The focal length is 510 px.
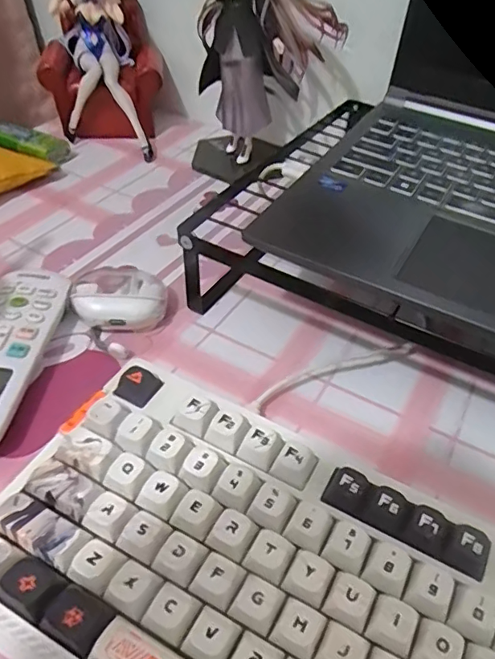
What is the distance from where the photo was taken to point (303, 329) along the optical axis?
355mm

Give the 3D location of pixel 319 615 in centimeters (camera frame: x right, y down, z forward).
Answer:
(2.9, 11.3, 19.6)

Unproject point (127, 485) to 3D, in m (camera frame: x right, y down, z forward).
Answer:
(-0.054, 0.072, 0.237)

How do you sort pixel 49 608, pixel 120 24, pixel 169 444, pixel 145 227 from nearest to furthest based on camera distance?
pixel 49 608 → pixel 169 444 → pixel 145 227 → pixel 120 24

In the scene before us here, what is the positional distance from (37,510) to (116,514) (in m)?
0.04

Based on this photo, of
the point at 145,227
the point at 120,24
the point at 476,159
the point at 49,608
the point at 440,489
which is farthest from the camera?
the point at 120,24

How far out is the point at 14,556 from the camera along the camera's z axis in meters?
0.22

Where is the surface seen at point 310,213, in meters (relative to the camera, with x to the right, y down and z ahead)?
(0.038, -0.070, 0.302)

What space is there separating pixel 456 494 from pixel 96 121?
475 millimetres

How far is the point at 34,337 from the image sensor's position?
1.042 feet

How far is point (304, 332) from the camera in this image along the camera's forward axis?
35.3 centimetres

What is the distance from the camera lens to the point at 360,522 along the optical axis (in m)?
0.22

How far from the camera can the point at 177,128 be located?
0.57 m

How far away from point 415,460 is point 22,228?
1.182 feet

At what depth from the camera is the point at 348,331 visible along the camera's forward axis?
14.07 inches

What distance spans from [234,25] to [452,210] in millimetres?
252

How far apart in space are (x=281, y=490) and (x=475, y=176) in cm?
25.2

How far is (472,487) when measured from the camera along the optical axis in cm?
27.4

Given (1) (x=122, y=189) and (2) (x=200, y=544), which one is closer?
(2) (x=200, y=544)

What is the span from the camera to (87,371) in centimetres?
33.1

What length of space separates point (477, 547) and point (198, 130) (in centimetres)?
51.2

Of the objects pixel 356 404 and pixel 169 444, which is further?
pixel 356 404

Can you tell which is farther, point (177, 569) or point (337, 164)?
point (337, 164)
